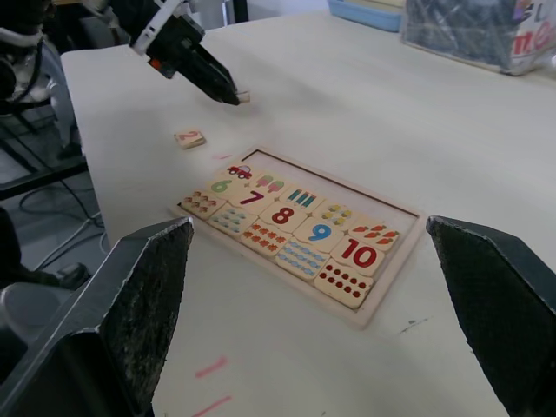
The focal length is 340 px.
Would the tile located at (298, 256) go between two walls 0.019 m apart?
Nope
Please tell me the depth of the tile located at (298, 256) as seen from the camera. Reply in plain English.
I'd estimate 0.256 m.
